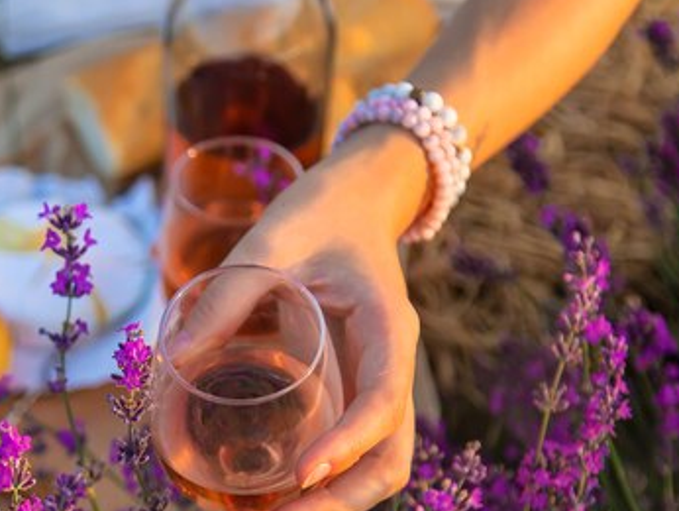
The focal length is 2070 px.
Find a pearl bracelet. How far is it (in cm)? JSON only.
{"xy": [430, 138], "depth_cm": 92.1}
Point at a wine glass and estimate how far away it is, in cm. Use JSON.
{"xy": [248, 451], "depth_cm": 79.6}
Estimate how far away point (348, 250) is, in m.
0.859
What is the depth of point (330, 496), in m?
0.796
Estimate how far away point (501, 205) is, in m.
1.242
